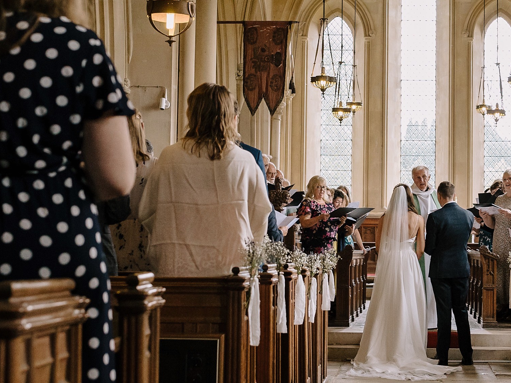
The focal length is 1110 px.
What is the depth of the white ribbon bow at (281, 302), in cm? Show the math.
Endpoints: (281, 271), (281, 334)
Real size ≈ 29.0 cm
Apparent size = 334 − 271 = 63 px
Distance = focal length × real size / apparent size = 1110 × 29.0 / 63 = 511.0 cm
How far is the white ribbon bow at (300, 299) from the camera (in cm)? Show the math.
Endpoints: (301, 274), (299, 325)
Real size ≈ 26.5 cm
Apparent size = √((301 − 299)² + (325 − 274)²) = 51 px
Distance = focal length × real size / apparent size = 1110 × 26.5 / 51 = 576.8 cm
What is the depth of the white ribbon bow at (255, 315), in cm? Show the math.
Endpoints: (253, 276), (255, 346)
Real size ≈ 27.5 cm
Apparent size = √((255 − 253)² + (346 − 276)²) = 70 px
Distance = focal length × real size / apparent size = 1110 × 27.5 / 70 = 436.1 cm
